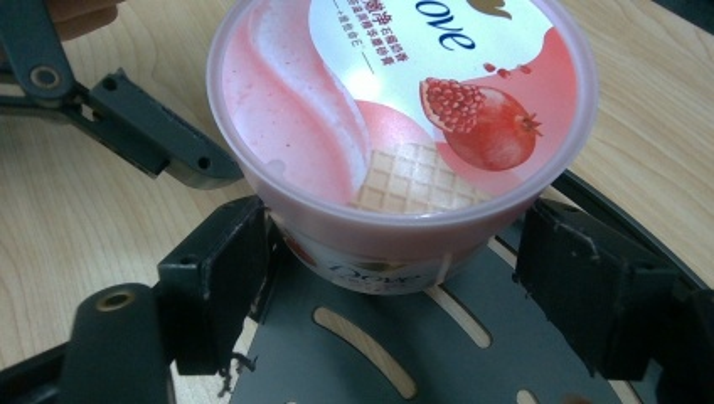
Operator: In terms of distance to the camera, which is greater: the spot at pixel [192, 53] or the spot at pixel [460, 322]?
Robot: the spot at pixel [192, 53]
Operator: Tell me: the spot at pixel [238, 356] or the spot at pixel [672, 184], which is nearer the camera?
Robot: the spot at pixel [238, 356]
Operator: At what distance from the camera does the spot at pixel [238, 219] appear (inches)?
Robot: 2.9 in
